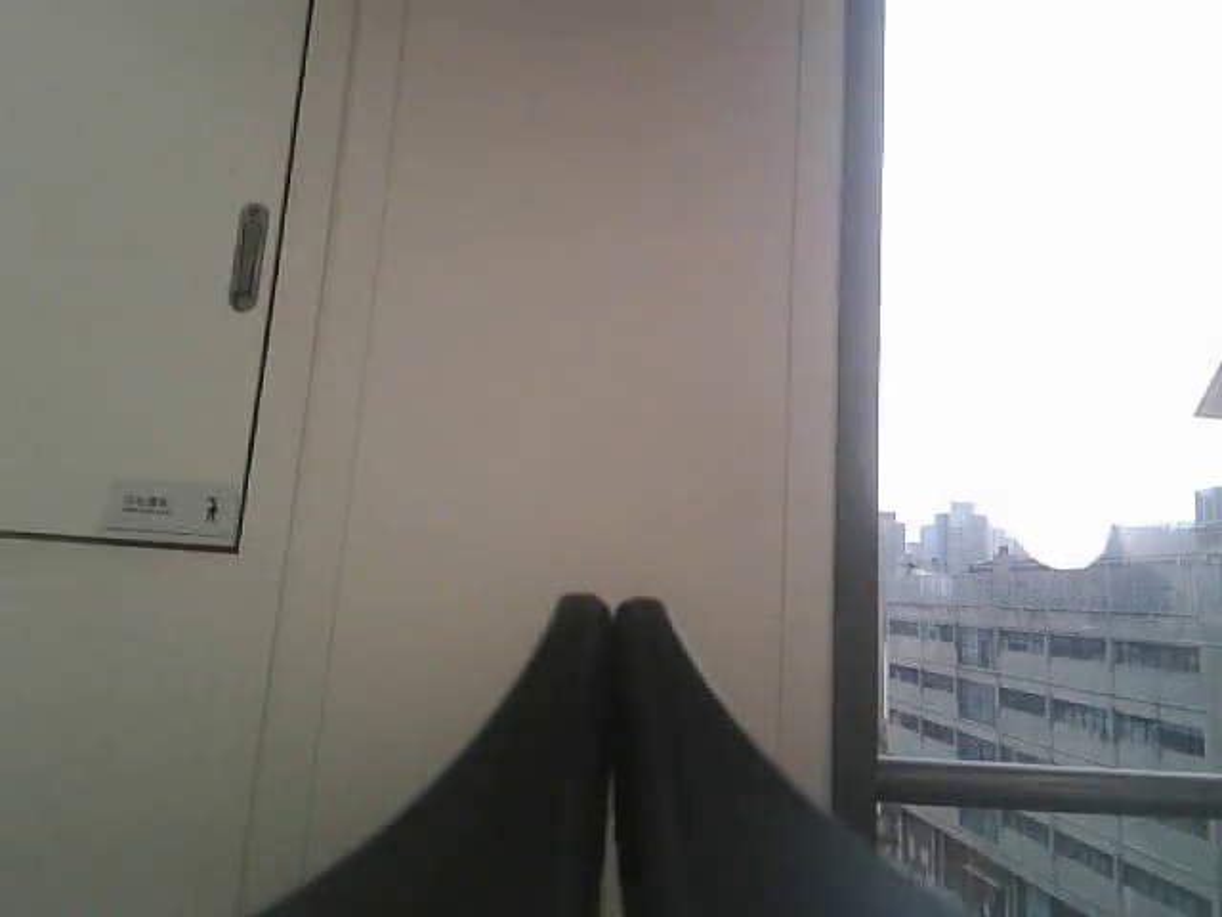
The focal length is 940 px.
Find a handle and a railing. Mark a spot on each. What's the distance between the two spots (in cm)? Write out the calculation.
Handle: pixel (249, 256), depth ≈ 110.9 cm
Railing: pixel (1051, 784), depth ≈ 118.6 cm
Difference in the image plane ≈ 116.8 cm
Depth difference = 118.6 − 110.9 = 7.7 cm
Distance = √(difference in the image plane² + depth difference²) = √(116.8² + 7.7²) = 117.1 cm
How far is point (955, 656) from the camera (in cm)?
123.7
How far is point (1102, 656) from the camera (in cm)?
124.5
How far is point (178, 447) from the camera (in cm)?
107.8
